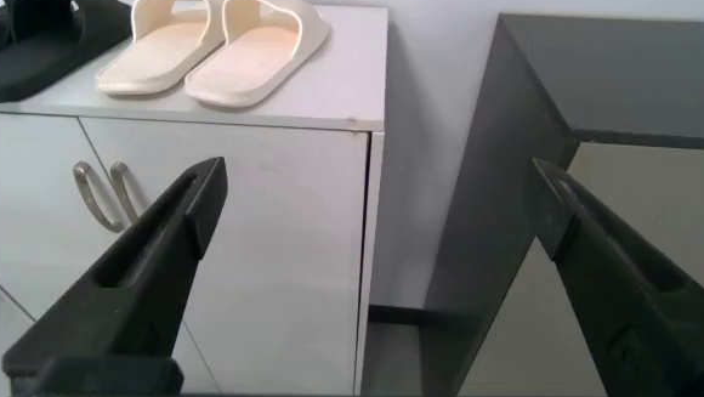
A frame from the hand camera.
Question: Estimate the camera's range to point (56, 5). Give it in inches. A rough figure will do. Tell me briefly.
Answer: 17 inches.

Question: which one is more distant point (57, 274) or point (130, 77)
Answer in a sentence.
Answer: Point (57, 274), it's more distant.

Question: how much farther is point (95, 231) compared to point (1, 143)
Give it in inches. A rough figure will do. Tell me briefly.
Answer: Around 3 inches deeper.

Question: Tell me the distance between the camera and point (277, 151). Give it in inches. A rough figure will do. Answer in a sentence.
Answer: Point (277, 151) sits about 14 inches away.

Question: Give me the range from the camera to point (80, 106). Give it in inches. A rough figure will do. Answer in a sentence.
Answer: Its depth is about 13 inches.

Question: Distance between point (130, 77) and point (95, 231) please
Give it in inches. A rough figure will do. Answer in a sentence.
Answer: I'd say 8 inches.

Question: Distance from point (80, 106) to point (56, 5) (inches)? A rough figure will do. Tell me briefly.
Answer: Somewhere around 8 inches.

